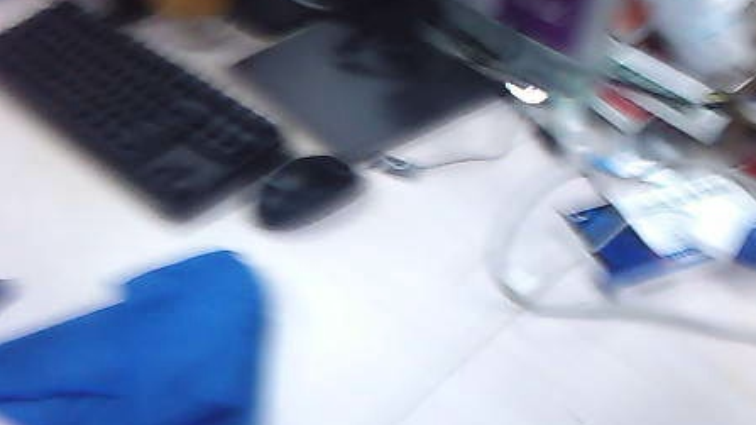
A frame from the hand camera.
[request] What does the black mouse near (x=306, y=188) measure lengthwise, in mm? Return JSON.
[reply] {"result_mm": 96}
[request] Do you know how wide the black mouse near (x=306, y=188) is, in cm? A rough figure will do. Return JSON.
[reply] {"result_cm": 6}
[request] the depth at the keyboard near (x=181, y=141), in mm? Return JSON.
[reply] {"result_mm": 726}
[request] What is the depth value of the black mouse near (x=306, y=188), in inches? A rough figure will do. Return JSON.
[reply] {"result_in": 27}
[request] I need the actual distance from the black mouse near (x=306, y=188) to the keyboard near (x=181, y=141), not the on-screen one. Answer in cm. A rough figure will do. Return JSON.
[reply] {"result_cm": 14}
